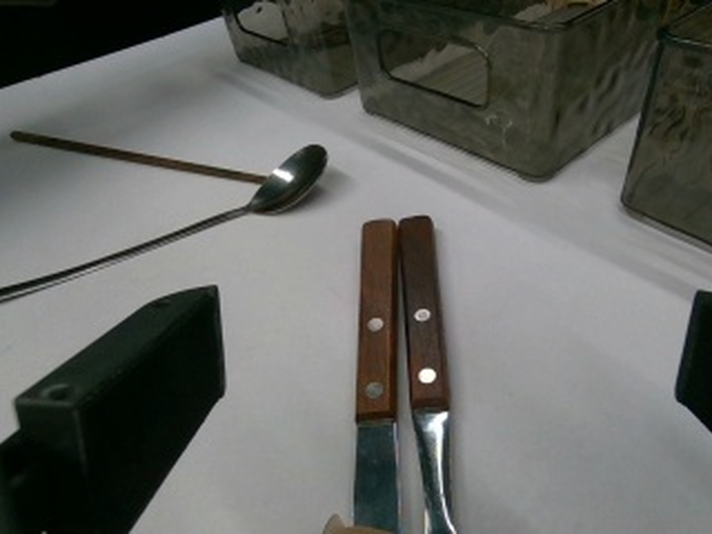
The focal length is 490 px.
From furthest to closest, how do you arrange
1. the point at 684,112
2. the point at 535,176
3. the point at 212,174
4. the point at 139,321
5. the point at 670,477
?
the point at 212,174 > the point at 535,176 > the point at 684,112 > the point at 670,477 > the point at 139,321

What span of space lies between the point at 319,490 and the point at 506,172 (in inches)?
7.04

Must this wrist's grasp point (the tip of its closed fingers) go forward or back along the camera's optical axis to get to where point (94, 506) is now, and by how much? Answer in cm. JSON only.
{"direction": "back", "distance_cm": 5.0}

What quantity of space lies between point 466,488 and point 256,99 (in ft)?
1.061

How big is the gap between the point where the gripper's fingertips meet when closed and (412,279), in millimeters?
82

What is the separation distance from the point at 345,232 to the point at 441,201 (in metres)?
0.051

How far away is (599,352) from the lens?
0.534ft

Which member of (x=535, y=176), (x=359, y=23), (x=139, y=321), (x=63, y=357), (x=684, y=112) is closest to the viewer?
(x=139, y=321)

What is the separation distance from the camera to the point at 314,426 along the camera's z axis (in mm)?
166

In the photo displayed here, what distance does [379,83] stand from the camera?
297 mm

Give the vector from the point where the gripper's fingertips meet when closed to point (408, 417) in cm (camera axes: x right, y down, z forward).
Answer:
(-0.2, 4.4, 4.9)

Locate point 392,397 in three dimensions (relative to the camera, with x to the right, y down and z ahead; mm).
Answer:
(12, 43, 159)

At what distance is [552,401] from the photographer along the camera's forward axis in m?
0.154

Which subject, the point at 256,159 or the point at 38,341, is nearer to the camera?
the point at 38,341

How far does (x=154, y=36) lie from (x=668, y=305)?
615mm

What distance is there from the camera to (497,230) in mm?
218

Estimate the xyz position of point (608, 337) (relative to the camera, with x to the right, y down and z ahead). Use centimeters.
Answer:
(9.1, 2.5, 16.6)

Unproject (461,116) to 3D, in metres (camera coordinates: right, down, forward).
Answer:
(0.057, -0.080, 0.253)

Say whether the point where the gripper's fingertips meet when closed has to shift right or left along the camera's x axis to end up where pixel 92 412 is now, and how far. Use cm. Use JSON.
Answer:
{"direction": "left", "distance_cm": 5.0}

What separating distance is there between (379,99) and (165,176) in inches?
5.60

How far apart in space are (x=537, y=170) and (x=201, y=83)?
0.309 m

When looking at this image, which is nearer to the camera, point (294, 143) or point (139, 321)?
point (139, 321)

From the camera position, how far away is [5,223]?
0.307 meters

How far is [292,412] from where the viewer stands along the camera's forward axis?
0.172 m

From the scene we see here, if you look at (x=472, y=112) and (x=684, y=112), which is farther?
(x=472, y=112)

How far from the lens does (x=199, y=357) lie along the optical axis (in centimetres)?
8.4

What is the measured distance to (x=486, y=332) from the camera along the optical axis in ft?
0.588
